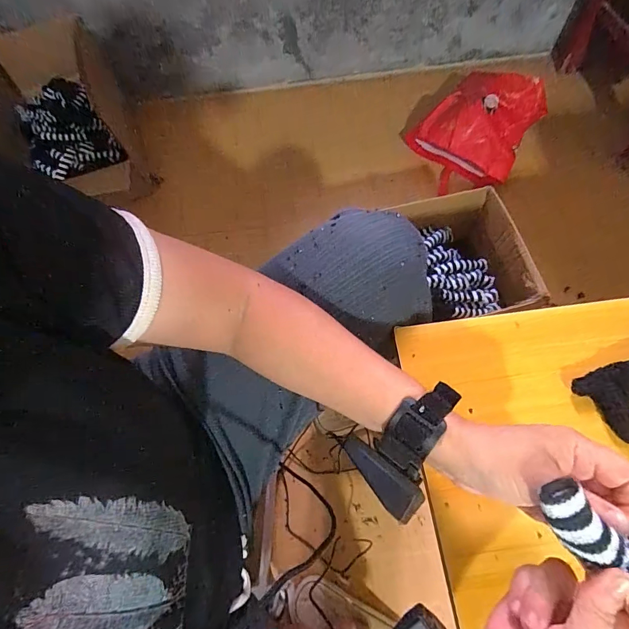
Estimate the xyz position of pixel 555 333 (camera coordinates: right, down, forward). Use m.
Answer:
(0.246, 0.019, 0.384)

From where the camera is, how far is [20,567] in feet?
0.547

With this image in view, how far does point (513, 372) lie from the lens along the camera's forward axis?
14.65 inches

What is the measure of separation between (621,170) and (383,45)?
749mm

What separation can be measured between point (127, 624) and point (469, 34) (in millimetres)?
1427

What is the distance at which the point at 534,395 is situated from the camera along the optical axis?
0.363 meters

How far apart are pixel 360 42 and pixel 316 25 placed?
0.491 feet

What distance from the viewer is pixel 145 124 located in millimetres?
1094

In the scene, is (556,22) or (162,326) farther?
(556,22)

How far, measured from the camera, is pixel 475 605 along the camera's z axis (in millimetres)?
301

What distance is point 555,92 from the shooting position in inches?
46.97

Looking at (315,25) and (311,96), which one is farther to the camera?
(311,96)

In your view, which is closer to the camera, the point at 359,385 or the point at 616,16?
the point at 359,385

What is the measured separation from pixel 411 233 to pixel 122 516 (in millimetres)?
327

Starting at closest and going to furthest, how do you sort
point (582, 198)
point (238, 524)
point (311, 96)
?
point (238, 524) < point (582, 198) < point (311, 96)

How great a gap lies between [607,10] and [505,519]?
53.60 inches

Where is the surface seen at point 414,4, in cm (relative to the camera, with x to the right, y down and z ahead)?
(27.2, -84.2, 102.1)

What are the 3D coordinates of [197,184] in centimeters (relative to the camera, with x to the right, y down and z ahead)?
(-39.2, -43.7, 126.3)

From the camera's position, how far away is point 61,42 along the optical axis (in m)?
0.948

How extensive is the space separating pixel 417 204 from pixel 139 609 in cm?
74.7

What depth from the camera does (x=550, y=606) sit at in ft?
0.745

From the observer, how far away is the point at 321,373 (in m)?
0.302

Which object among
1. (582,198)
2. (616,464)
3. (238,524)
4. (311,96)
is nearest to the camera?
(616,464)
